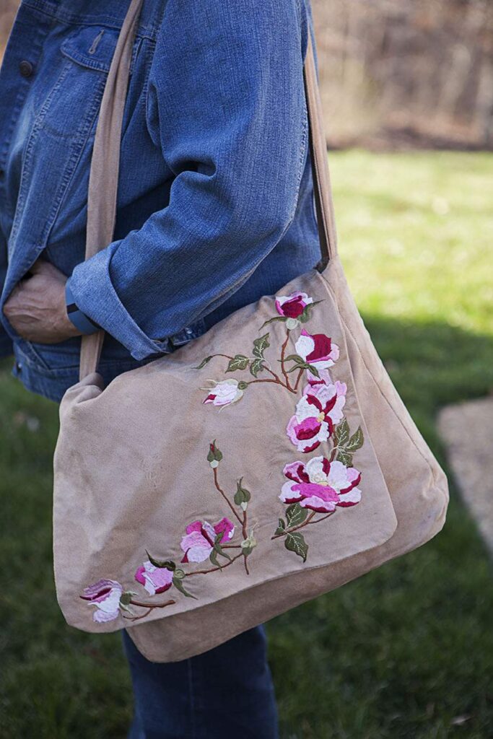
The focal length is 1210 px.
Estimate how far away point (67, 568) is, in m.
1.302
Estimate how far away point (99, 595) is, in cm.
130.5
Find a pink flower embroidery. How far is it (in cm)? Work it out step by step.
Position in the image: (320, 485)
Endpoints: (284, 483), (360, 491)
Size in the image = sqrt((360 - 284)^2 + (491 - 483)^2) = 76 px
Real size: about 8.2 cm
Depth = focal length * real size / size in the image = 1210 * 8.2 / 76 = 130.6 cm
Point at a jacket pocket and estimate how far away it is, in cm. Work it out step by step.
Position in the image: (81, 81)
Endpoints: (53, 135), (107, 27)
Size in the image = sqrt((107 - 53)^2 + (135 - 27)^2) = 121 px
Real size: about 13.2 cm
Depth = focal length * real size / size in the image = 1210 * 13.2 / 121 = 132.0 cm
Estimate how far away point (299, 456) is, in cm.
129.7
